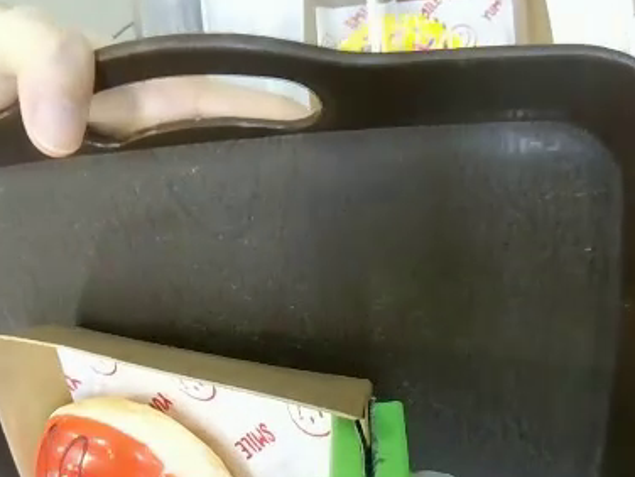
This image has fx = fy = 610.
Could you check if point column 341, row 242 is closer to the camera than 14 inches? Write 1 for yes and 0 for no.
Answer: 1
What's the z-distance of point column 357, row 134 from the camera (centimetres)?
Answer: 17.0 centimetres
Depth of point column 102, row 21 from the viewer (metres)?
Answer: 1.377 metres
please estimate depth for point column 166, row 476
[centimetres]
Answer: 15.9 centimetres
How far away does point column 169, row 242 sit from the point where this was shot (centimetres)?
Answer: 19.4 centimetres
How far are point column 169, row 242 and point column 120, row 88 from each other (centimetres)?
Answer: 5.3 centimetres
